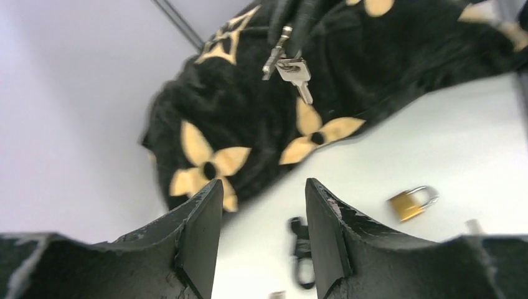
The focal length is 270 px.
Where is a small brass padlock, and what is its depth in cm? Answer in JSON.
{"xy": [406, 207], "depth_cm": 36.8}
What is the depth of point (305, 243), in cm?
40.3
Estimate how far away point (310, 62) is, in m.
0.420
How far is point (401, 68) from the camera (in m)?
0.418
